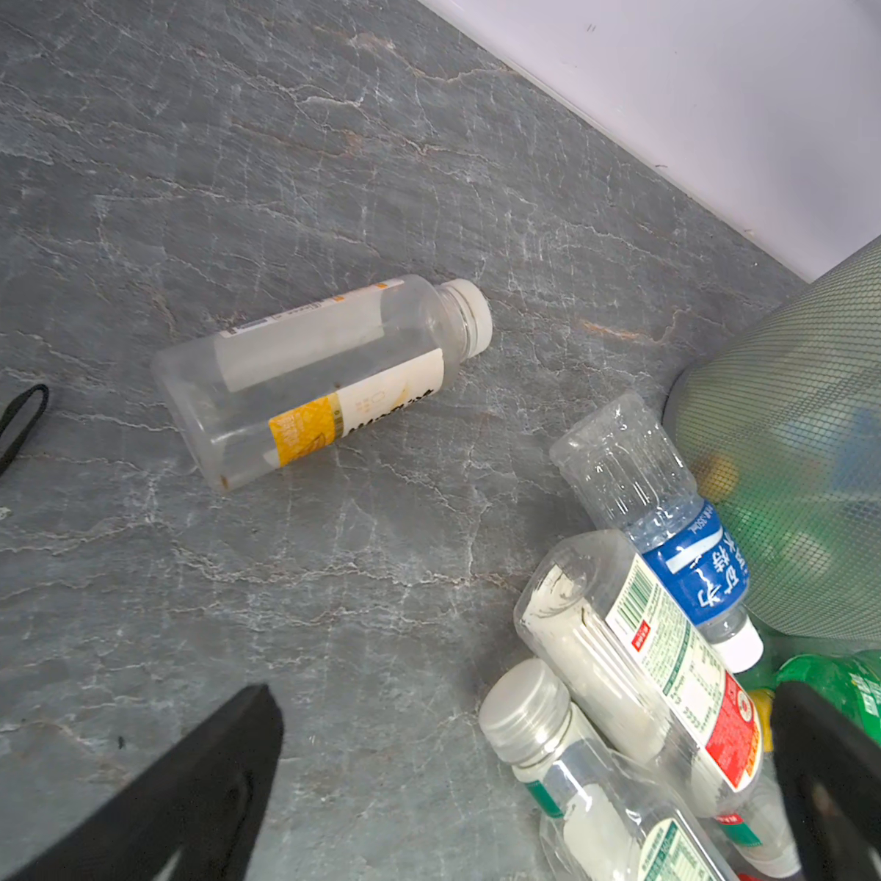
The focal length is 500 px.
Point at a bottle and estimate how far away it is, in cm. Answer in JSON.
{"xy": [273, 387], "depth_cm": 19.6}
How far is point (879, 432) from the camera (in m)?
0.231
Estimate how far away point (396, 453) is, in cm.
26.8
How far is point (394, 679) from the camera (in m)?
0.236
